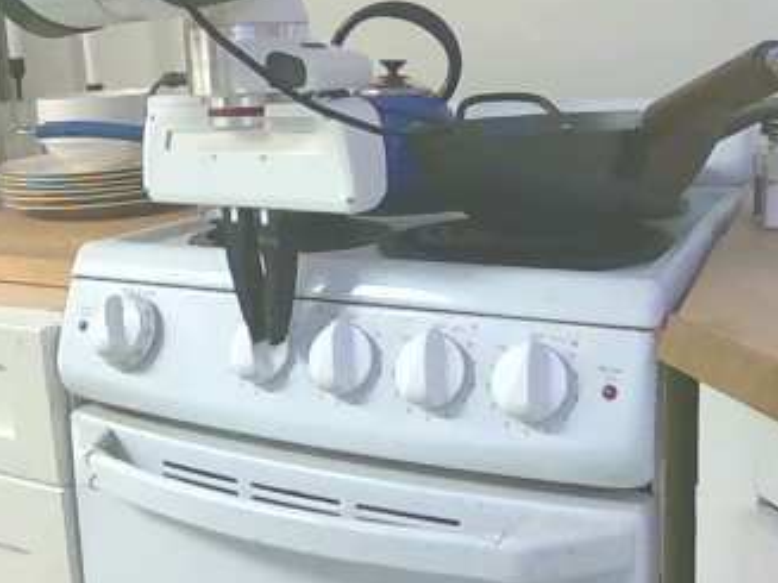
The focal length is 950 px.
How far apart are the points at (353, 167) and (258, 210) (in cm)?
9.5
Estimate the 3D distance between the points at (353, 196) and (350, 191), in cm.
0.3
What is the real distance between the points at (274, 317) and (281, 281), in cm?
2.6
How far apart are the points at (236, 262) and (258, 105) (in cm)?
11.8
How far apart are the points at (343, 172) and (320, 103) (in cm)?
4.6
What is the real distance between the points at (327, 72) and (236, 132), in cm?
9.6
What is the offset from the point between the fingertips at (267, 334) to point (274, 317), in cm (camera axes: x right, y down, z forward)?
0.6, -1.4, -1.3
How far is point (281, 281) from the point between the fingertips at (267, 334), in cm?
4.3
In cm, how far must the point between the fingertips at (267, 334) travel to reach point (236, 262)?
5.6
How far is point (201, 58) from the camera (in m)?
0.624
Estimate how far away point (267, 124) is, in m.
0.632
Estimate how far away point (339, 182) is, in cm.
60.2
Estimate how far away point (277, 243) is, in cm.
65.0
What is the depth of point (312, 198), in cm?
61.6
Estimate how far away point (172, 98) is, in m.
0.701
